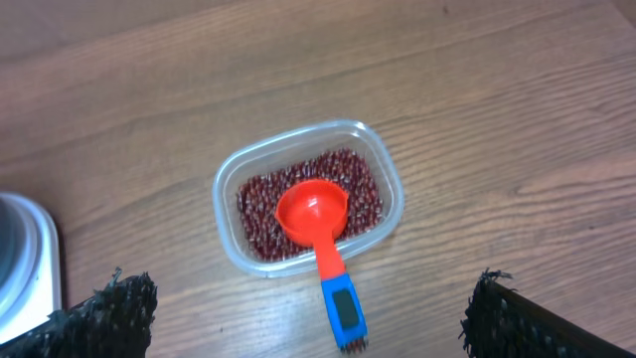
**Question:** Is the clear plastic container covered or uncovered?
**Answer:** Uncovered

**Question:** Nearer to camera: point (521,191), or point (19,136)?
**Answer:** Point (521,191) sits closer.

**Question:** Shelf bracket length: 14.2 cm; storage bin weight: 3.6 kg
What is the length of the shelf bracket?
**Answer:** The shelf bracket is 14.2 cm long.

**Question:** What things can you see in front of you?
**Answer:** You can see a red scoop with a blue grip, a clear container of dark red beans, a wooden table, part of a white and grey object at the left edge, and your two black gripper fingers.

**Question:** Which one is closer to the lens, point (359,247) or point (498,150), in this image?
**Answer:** Point (359,247) is nearer.

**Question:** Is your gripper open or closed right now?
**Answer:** Your gripper is open, with its two fingers spread wide apart.

